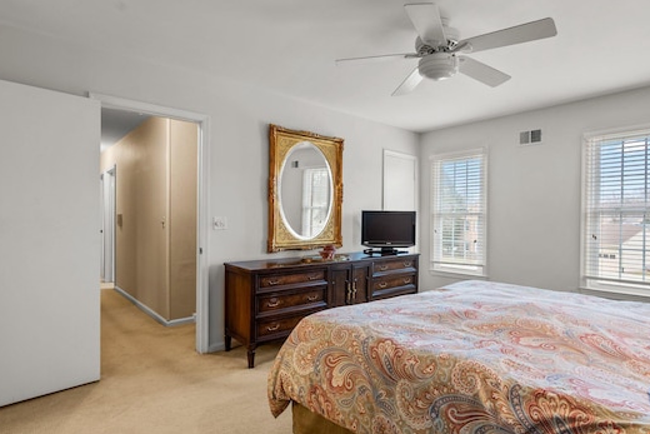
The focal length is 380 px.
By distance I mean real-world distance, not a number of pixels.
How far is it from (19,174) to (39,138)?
10.6 inches

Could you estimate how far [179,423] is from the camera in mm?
2318

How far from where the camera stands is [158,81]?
3.20 metres

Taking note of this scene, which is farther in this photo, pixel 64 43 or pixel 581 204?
pixel 581 204

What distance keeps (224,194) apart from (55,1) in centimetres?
177

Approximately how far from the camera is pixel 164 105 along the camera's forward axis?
10.6 ft

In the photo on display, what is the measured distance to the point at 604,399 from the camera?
3.58ft

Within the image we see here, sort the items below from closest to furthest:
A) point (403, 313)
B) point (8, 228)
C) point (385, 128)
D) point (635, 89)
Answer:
point (403, 313) → point (8, 228) → point (635, 89) → point (385, 128)

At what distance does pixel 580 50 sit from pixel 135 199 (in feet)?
17.8

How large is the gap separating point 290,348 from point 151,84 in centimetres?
245

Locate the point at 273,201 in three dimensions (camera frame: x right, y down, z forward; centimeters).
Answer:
(-51, -15, 383)

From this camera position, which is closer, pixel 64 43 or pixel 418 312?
pixel 418 312

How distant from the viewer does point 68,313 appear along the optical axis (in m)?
2.76

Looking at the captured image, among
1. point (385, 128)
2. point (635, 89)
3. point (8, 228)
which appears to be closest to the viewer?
point (8, 228)

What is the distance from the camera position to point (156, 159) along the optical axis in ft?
15.5

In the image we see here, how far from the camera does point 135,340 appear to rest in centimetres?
387

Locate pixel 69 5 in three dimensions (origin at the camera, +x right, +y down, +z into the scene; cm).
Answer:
(-152, -127, 235)

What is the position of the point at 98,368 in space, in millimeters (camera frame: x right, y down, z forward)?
(-1655, 1107, 2897)

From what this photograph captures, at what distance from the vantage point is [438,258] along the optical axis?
530 centimetres

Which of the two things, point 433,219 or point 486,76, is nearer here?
point 486,76

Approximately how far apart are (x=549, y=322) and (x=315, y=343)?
1123 millimetres

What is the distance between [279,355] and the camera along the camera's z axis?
203cm

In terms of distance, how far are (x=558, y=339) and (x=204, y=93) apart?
3217mm
